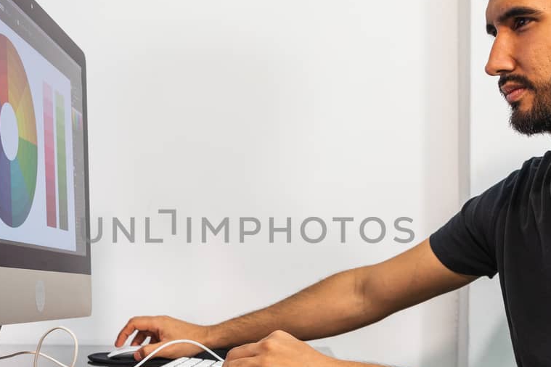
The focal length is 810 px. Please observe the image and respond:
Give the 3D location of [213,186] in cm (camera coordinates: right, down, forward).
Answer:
(-17, 1, 216)

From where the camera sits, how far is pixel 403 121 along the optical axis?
2151 millimetres

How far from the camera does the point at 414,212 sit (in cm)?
214

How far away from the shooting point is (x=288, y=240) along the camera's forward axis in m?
2.14

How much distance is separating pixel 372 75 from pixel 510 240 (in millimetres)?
776

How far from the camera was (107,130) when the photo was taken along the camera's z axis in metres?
2.18

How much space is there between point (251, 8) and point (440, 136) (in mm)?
606

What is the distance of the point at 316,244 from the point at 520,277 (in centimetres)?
75

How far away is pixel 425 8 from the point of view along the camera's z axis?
2.17 m

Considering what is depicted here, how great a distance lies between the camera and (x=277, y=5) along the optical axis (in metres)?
2.19

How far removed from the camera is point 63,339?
2140mm

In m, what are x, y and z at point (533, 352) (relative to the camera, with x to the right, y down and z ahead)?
(0.45, 0.29, 1.40)

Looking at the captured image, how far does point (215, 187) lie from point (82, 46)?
1.73 feet

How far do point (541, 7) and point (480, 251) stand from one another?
488 mm

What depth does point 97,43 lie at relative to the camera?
220 centimetres

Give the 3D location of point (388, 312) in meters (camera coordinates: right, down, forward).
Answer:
(0.24, 0.28, 1.74)

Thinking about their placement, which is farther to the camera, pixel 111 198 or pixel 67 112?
pixel 111 198

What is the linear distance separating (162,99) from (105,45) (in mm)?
214

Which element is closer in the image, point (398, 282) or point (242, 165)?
point (398, 282)

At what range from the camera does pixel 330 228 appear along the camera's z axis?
2.14m

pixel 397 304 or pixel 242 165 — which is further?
pixel 242 165
